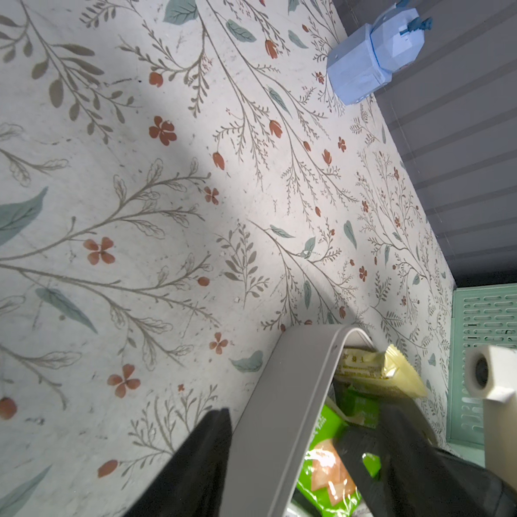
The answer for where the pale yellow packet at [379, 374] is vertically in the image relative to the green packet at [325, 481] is up.
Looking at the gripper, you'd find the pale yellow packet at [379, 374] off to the right in this shot.
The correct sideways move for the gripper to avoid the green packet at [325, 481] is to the left.
